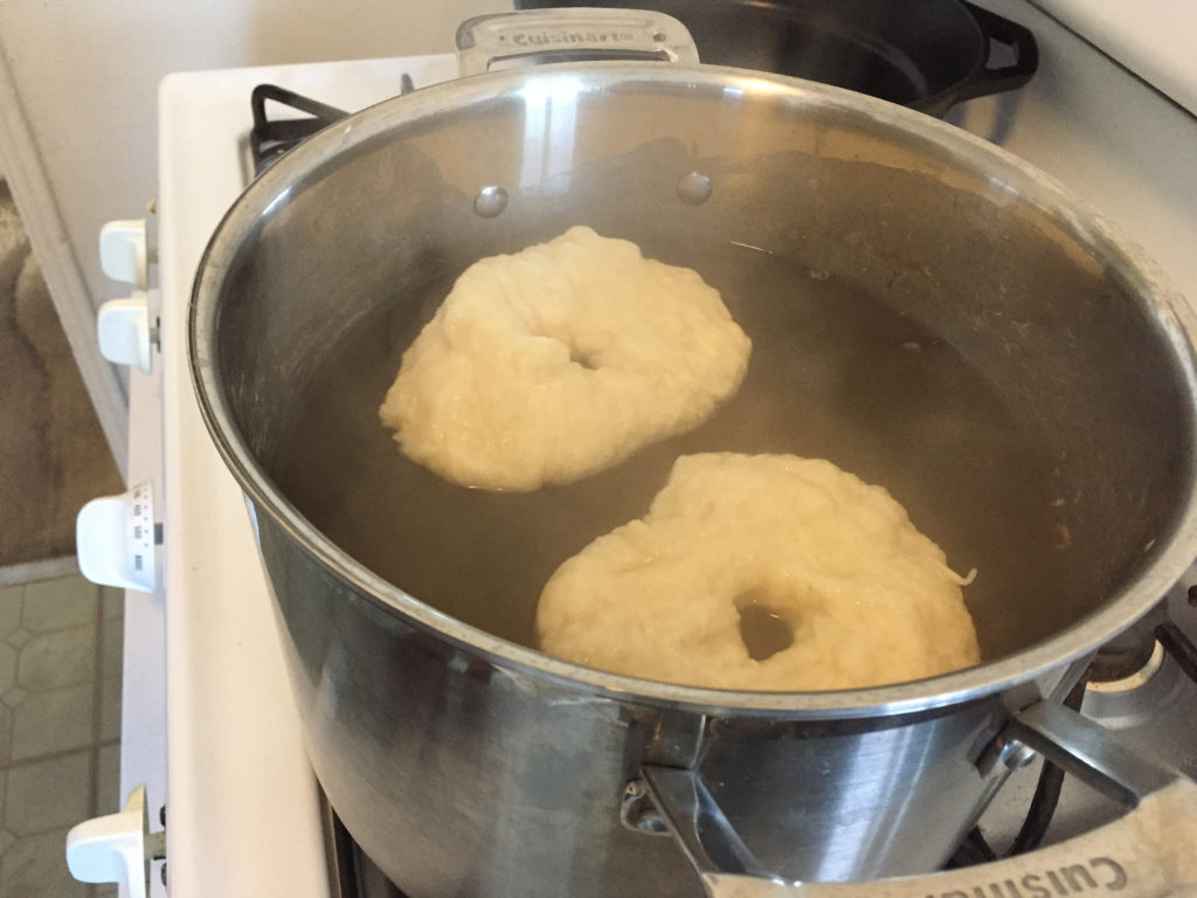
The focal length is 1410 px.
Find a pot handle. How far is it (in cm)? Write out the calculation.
Pixel: (571, 39)
Endpoints: (456, 41), (693, 39)
Apparent size = √((693 - 456)² + (41 - 39)²) = 237 px
Actual size ≈ 9.0 cm
Distance from the camera = focal length × actual size / apparent size = 1410 × 9.0 / 237 = 53.5 cm
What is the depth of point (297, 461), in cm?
49.3
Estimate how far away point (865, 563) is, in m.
0.47
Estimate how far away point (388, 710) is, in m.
0.37
